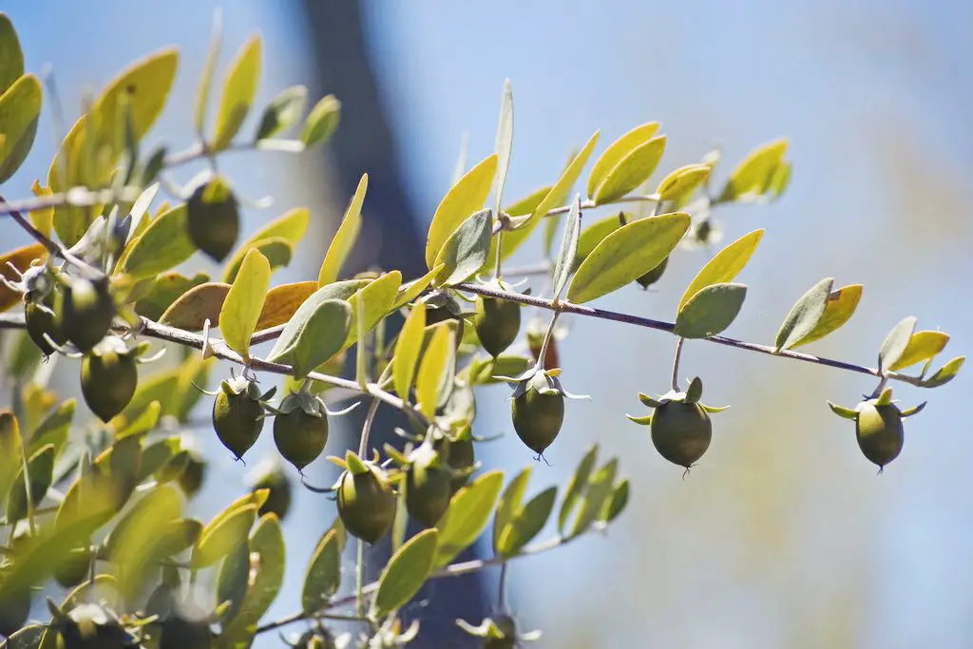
The camera sees the olive-shaped fruit at pixel (x=238, y=415) at a depth of 326mm.
The camera sees the green seed capsule at pixel (x=366, y=504) at a depth of 331mm.
The camera sees the dark green nut at pixel (x=213, y=218) at a depth of 346mm.
The camera sees the spot at pixel (x=238, y=89) at a depth of 390mm.
The camera sees the green leaf at pixel (x=504, y=143) at a depth of 359mm.
